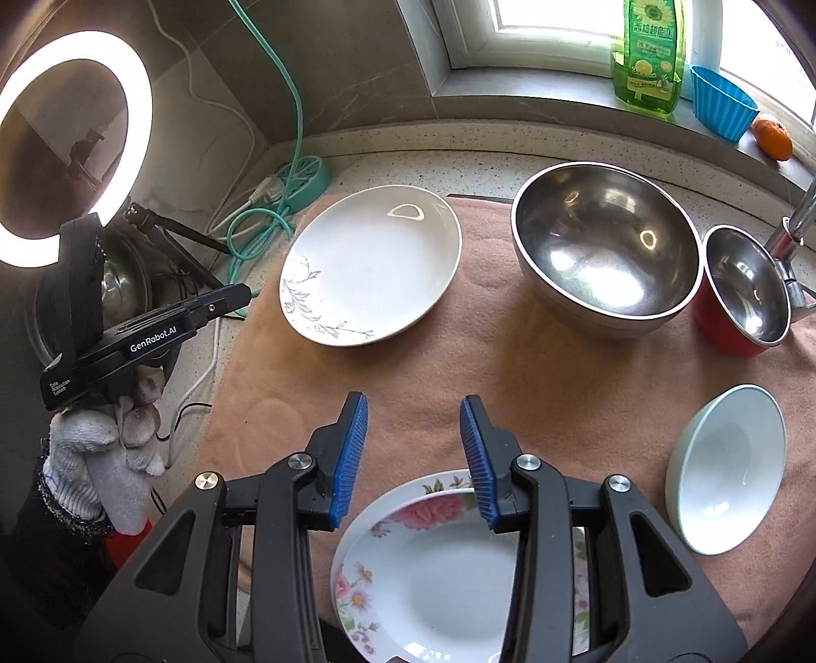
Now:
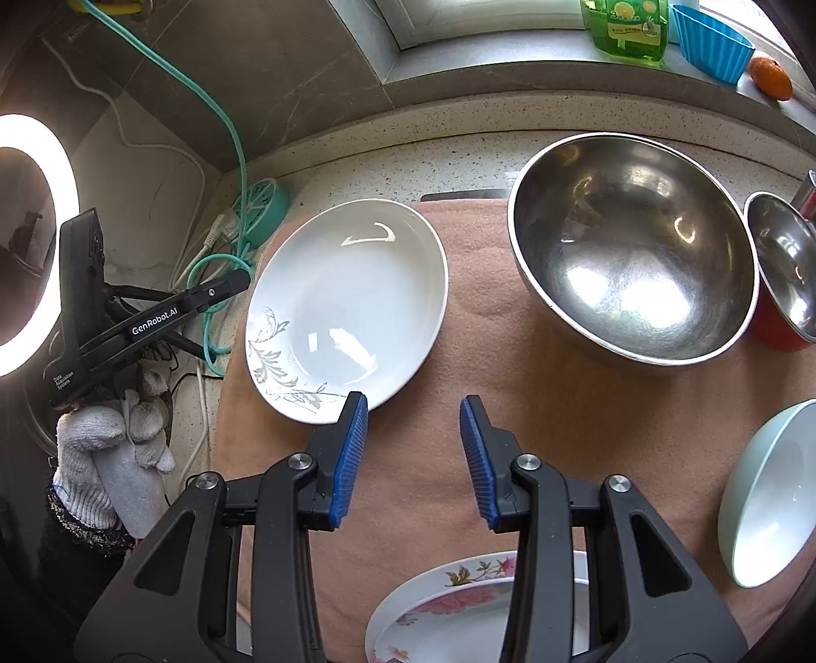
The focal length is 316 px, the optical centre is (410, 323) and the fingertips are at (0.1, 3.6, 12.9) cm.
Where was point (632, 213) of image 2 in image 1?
[607, 223]
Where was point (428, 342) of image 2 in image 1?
[435, 298]
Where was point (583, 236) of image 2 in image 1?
[567, 235]
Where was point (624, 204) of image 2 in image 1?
[602, 216]
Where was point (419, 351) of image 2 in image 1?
[429, 301]
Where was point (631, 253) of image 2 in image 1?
[603, 252]
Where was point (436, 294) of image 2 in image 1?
[449, 265]
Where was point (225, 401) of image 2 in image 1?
[245, 332]
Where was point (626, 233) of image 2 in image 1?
[600, 238]
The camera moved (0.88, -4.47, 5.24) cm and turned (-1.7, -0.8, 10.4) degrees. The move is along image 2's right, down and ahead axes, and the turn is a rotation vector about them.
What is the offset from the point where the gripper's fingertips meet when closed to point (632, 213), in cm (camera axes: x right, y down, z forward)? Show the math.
Match in image 1: (607, 223)
Lens distortion: too large to triangulate
Depth ~ 14.8 cm
Right of the camera ~ 13.4 cm
Down from the camera ~ -6.7 cm
From the fingertips = (right, down, depth) - fingertips = (13.4, -6.7, 14.8) - (0.1, 3.6, 12.9) = (13.3, -10.3, 1.9) cm
Between the fingers? no
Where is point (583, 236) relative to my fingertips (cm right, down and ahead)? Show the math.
Match in image 1: (567, 235)
Lens distortion: too large to triangulate
Depth ~ 16.1 cm
Right of the camera ~ 10.2 cm
Down from the camera ~ -5.1 cm
From the fingertips = (right, down, depth) - fingertips = (10.2, -5.1, 16.1) - (0.1, 3.6, 12.9) = (10.1, -8.7, 3.2) cm
Between the fingers? no
